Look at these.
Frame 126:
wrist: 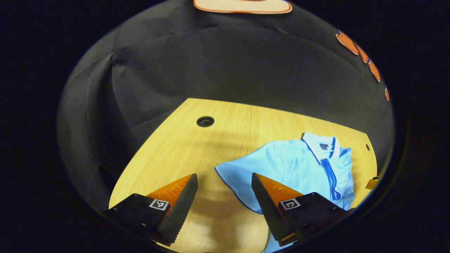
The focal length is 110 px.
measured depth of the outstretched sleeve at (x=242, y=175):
20.7 cm
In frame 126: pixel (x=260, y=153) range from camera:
24.9 cm
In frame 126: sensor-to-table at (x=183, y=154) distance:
25.9 cm
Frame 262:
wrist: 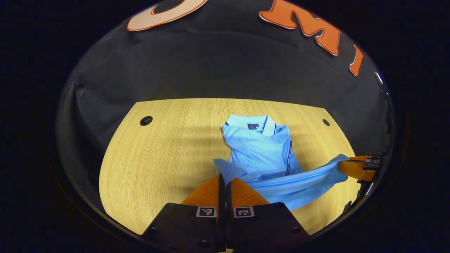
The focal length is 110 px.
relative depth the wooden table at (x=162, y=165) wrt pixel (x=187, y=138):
-7.0 cm
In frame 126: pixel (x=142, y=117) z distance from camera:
36.9 cm
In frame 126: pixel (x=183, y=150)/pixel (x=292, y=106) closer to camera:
pixel (x=183, y=150)
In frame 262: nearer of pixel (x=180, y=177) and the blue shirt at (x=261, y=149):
pixel (x=180, y=177)
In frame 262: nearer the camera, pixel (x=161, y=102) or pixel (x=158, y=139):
pixel (x=158, y=139)
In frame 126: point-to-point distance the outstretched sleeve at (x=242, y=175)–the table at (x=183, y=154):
15.3 cm
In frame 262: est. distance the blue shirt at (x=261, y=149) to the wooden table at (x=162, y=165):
27.2 cm
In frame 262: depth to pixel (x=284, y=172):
24.2 cm
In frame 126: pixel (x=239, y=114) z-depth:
38.4 cm
